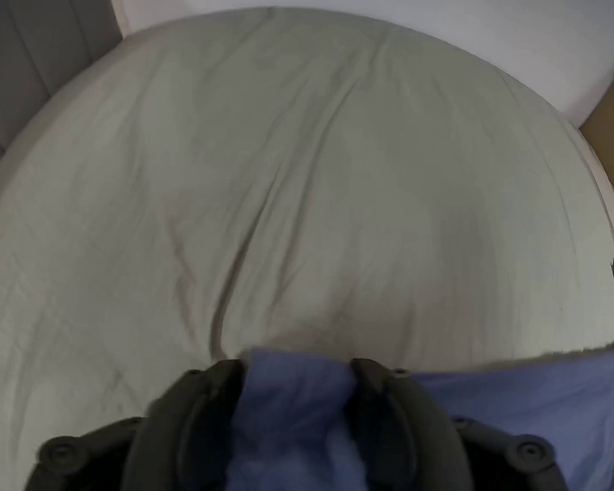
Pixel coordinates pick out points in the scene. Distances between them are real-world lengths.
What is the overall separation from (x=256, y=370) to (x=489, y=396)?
0.14 m

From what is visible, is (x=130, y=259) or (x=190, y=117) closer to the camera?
(x=130, y=259)

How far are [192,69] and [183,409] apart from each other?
1.046ft

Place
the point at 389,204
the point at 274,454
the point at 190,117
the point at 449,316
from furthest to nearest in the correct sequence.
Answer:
the point at 190,117, the point at 389,204, the point at 449,316, the point at 274,454

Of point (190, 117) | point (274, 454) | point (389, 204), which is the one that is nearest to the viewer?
point (274, 454)

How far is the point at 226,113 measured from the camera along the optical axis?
174mm

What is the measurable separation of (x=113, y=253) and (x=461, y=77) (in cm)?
47.0

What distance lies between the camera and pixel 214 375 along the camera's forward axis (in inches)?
3.41

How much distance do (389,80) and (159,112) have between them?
9.30 inches

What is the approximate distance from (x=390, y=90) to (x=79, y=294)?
1.011 feet

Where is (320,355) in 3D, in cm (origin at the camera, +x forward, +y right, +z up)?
(10.3, 0.7, -4.9)

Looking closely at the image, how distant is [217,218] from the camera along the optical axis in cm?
13.0

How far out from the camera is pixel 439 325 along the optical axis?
112 mm

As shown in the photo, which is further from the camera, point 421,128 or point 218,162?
point 421,128

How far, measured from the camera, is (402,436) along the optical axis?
5.7cm

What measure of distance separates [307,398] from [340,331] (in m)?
0.04

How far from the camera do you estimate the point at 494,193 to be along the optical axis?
160 mm

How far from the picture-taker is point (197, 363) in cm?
9.6

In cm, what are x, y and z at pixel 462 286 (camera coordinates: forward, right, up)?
(12.2, 9.0, -2.2)

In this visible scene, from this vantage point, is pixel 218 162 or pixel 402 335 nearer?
pixel 402 335

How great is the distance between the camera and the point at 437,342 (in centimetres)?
10.8

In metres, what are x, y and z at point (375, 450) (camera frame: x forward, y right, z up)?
(0.073, 0.029, -0.082)

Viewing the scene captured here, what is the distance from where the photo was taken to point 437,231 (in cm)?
13.7
